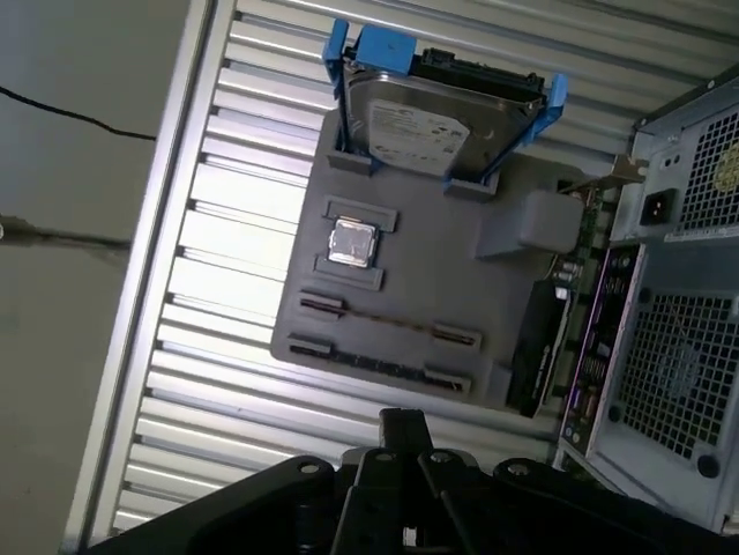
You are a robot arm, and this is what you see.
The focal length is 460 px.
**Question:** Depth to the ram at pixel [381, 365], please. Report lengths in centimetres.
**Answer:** 36.3cm

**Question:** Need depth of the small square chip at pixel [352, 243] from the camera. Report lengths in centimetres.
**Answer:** 35.2cm

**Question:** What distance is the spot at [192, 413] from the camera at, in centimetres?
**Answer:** 37.4cm

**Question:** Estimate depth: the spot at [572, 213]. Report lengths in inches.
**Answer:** 9.0in

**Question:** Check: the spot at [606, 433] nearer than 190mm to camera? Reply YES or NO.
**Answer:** NO

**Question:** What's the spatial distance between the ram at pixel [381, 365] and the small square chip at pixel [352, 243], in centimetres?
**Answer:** 10.0cm

